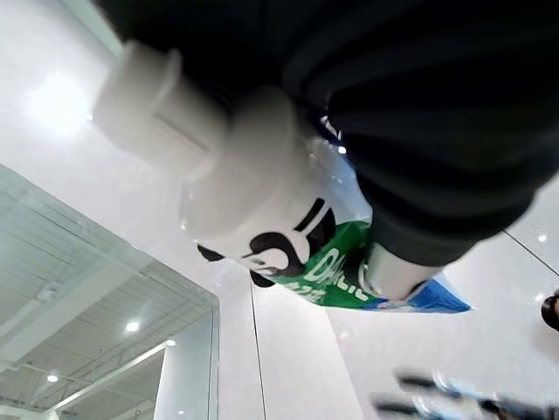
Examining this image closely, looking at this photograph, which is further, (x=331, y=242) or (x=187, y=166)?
(x=331, y=242)

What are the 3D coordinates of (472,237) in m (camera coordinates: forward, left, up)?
(0.097, -0.066, -0.004)

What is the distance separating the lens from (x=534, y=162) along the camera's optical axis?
6.6cm

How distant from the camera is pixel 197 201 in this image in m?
0.095

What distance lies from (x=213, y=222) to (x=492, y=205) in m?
0.086

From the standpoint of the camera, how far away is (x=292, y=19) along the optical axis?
0.064 metres

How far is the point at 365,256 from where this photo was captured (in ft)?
0.473

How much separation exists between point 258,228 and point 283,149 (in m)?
0.029

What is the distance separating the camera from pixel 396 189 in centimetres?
9.0

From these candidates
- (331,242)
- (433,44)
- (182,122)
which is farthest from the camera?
(331,242)

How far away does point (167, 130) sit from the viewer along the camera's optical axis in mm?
71

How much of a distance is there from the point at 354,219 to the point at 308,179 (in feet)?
0.188

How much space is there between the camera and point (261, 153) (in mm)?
88

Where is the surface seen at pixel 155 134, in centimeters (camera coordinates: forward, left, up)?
(7.1, 3.4, 2.4)

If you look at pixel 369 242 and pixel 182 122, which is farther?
pixel 369 242

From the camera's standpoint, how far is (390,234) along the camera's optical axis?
11.5 centimetres
